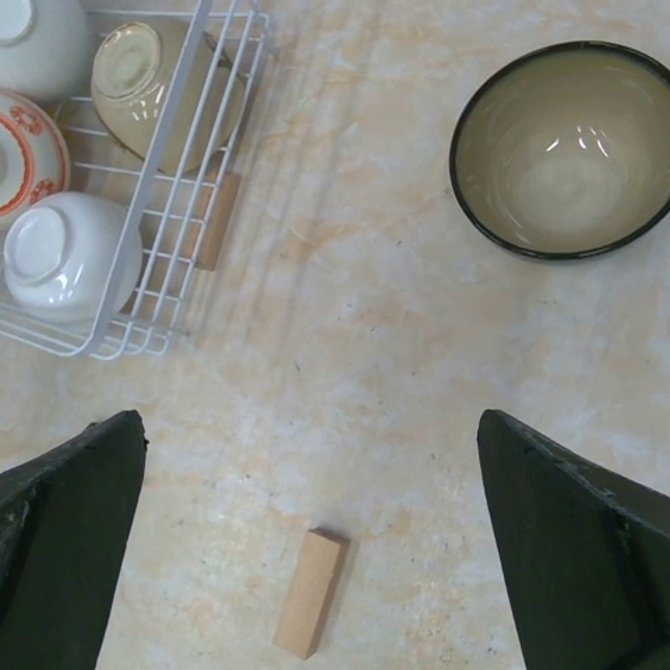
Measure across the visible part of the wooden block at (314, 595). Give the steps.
Physical span ≈ 2.9 cm
Endpoints: (289, 587), (331, 601)
Span in the image = √((331 − 289)² + (601 − 587)²) = 44 px
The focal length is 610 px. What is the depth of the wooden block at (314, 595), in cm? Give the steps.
Distance = focal length × physical span / span in the image = 610 × 2.9 / 44 = 40.2 cm
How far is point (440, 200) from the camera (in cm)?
41.1
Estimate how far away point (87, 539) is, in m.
0.110
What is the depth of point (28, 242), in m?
0.437
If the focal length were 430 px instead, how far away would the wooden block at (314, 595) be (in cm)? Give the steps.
Distance = focal length × physical span / span in the image = 430 × 2.9 / 44 = 28.3 cm
